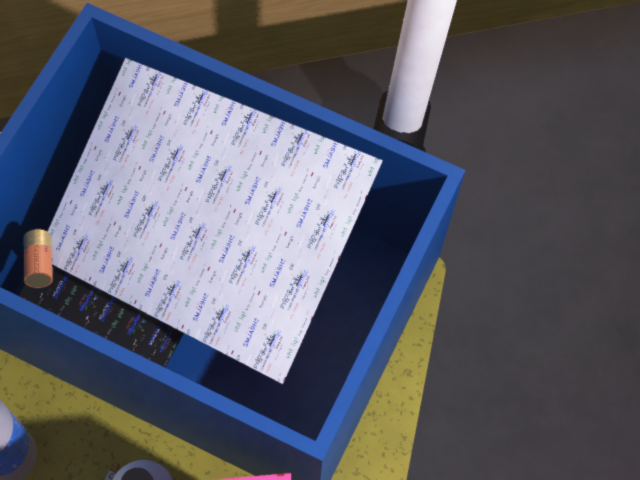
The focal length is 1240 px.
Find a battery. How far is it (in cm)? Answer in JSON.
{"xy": [38, 258], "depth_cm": 115.3}
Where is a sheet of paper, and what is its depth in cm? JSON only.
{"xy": [210, 215], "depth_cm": 112.2}
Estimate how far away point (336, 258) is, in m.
1.061
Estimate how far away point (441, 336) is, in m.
1.308
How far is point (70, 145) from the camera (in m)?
1.279
